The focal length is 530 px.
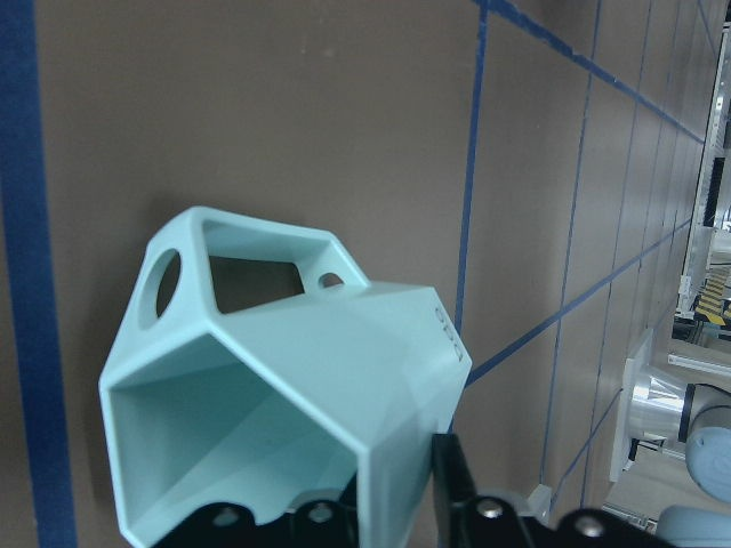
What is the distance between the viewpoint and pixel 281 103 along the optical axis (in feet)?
0.612

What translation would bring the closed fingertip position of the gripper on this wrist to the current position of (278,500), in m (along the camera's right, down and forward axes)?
(-0.041, 0.012, 0.005)

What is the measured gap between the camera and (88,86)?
0.133 metres

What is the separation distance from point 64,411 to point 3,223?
5.1 centimetres

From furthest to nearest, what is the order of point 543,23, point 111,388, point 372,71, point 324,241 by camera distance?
point 543,23 > point 372,71 > point 324,241 > point 111,388

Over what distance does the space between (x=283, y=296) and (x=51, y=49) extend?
0.107m

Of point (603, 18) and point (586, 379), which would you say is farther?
point (586, 379)

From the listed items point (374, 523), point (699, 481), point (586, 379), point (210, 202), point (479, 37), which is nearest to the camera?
point (374, 523)

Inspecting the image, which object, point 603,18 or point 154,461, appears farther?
point 603,18

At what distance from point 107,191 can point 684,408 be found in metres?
1.100

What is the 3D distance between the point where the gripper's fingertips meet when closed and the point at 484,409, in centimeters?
26.0

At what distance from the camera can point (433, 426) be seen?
158mm

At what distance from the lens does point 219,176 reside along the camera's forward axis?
0.557 ft

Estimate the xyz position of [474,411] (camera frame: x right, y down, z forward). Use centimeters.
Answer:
(7.7, 9.9, 38.7)

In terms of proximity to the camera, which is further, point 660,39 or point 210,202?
point 660,39

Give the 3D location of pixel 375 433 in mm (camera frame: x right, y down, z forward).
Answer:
(2, 37, 123)

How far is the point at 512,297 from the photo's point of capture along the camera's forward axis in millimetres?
416

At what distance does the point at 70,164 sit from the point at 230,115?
5.4 centimetres

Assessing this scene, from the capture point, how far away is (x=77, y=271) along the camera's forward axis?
13.7 cm

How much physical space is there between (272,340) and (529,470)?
0.488 m

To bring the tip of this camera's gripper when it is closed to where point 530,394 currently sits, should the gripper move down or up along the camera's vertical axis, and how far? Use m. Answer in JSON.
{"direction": "down", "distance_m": 0.054}

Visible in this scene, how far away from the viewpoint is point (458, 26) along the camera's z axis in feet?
0.919

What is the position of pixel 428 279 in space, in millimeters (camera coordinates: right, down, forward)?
(34, 2, 298)

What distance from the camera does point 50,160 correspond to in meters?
0.128

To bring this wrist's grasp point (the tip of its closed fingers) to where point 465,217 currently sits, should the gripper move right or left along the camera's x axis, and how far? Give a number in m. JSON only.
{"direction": "right", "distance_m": 0.047}

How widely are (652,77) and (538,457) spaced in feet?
1.882

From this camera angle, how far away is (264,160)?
0.184 metres
